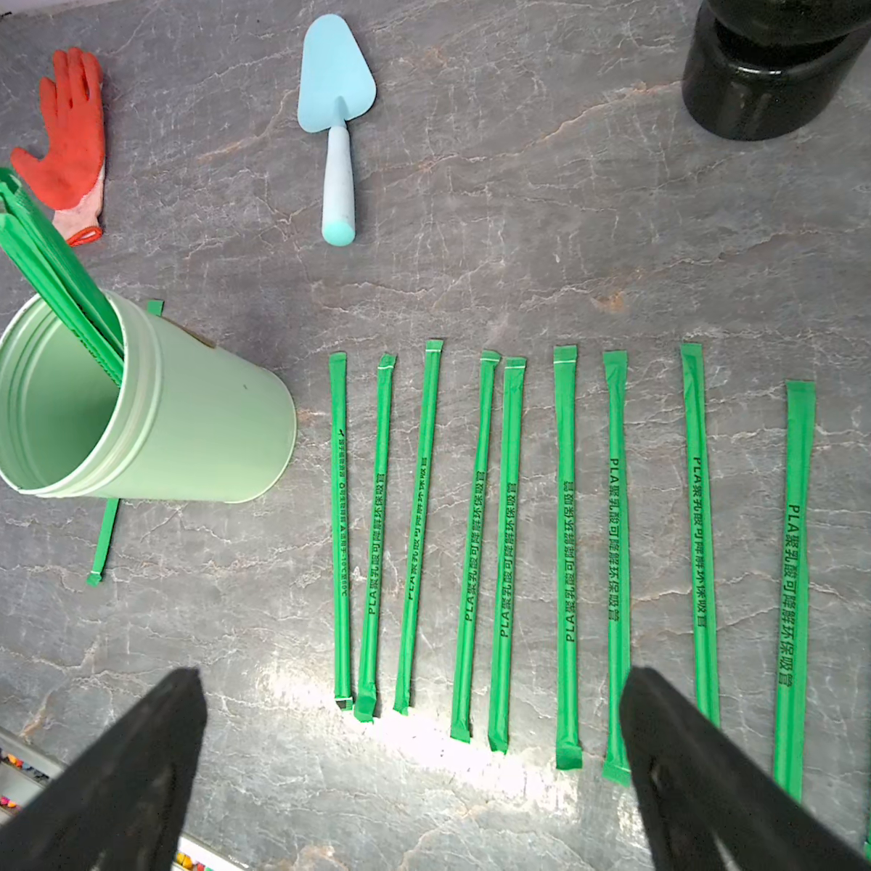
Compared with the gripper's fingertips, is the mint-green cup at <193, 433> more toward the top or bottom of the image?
top

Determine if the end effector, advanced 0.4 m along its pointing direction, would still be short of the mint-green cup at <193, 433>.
no

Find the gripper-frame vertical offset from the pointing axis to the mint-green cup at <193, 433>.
down: 4.8 cm

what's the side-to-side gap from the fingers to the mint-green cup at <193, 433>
left: 13.0 cm

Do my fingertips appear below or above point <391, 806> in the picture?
above

